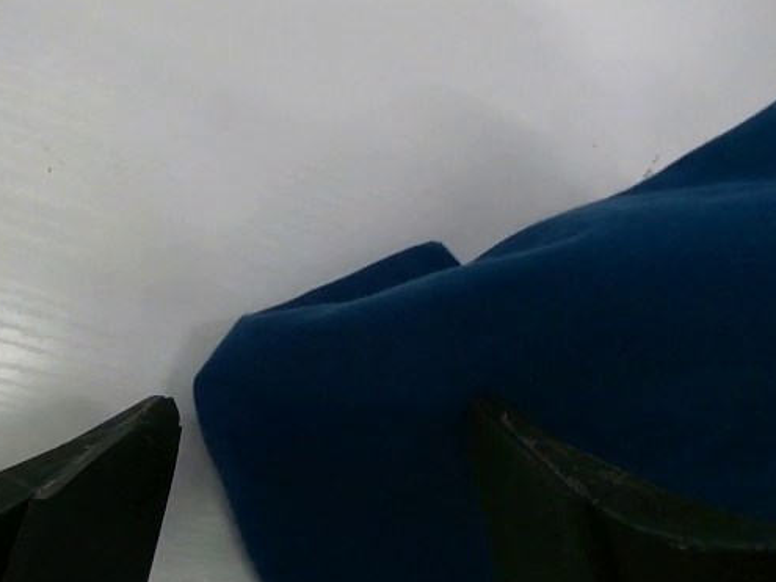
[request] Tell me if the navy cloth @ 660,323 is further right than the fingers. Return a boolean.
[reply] True
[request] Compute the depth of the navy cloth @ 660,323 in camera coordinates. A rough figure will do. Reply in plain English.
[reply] It's about 14 cm away.
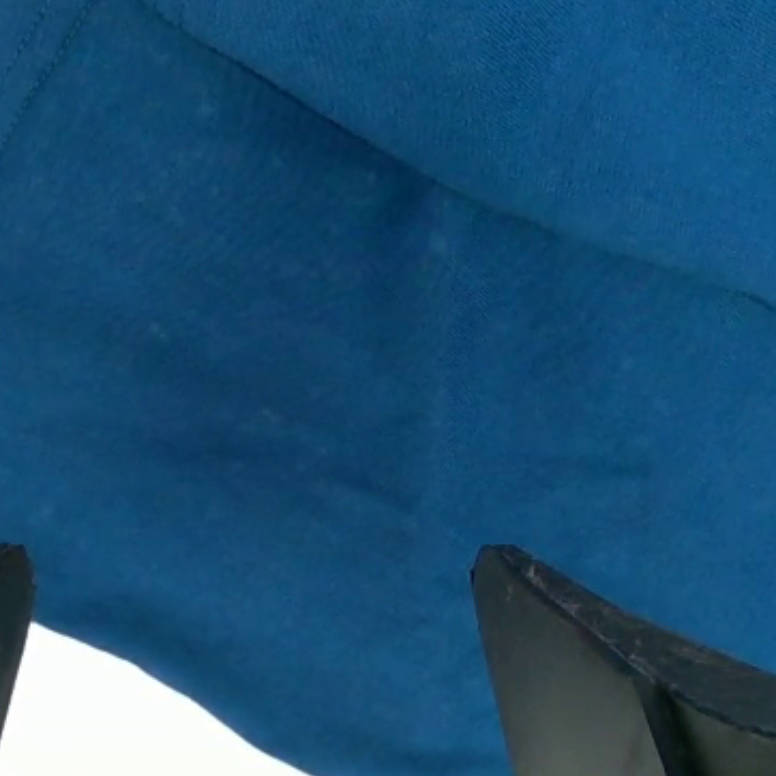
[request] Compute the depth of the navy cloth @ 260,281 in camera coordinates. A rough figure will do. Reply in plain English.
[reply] It's about 18 cm away.
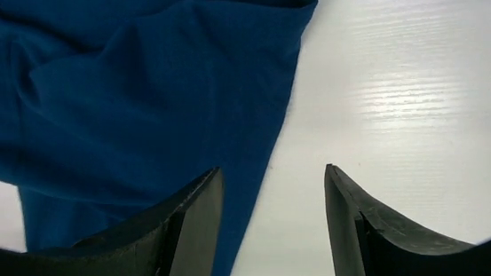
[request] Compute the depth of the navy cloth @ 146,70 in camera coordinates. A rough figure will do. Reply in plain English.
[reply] It's about 25 cm away.
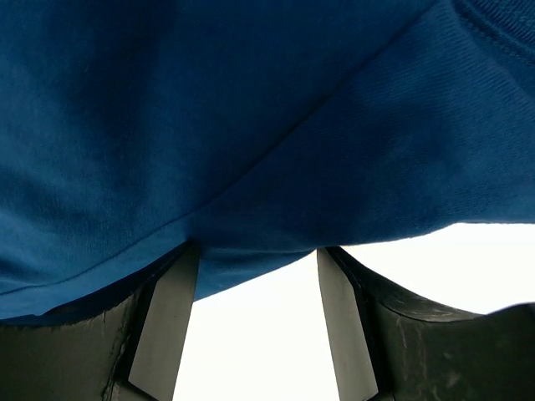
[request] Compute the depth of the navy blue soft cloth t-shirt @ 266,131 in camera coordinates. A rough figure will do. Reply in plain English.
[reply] It's about 11 cm away.
